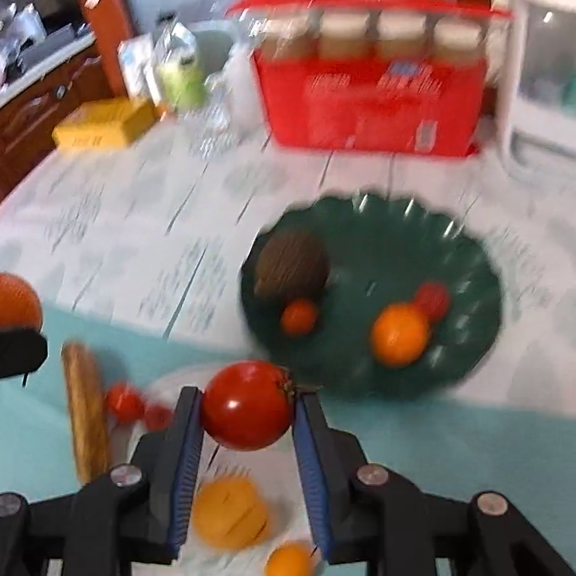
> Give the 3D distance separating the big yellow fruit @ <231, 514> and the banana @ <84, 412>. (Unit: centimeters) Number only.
14.4
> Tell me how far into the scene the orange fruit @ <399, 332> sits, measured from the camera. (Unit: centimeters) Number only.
29.1
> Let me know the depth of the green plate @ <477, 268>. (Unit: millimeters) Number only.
333
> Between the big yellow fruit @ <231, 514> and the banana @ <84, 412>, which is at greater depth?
banana
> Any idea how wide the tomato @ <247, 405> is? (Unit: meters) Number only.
0.026
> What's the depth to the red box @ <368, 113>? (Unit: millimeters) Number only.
448
